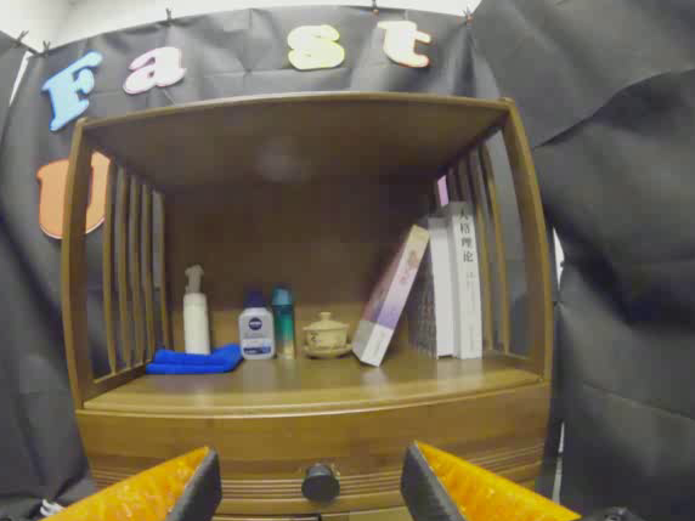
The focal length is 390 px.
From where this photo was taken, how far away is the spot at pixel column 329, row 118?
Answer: Close to 473 millimetres.
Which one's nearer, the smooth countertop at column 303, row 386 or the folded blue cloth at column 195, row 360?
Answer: It looks like the smooth countertop is nearer.
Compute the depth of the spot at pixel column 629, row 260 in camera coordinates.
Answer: Roughly 763 millimetres.
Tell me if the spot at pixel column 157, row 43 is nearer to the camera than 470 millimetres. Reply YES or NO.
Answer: NO.
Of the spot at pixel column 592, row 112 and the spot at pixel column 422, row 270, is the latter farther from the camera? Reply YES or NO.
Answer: NO.
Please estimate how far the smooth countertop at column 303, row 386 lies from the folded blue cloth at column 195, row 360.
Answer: That's roughly 195 millimetres.
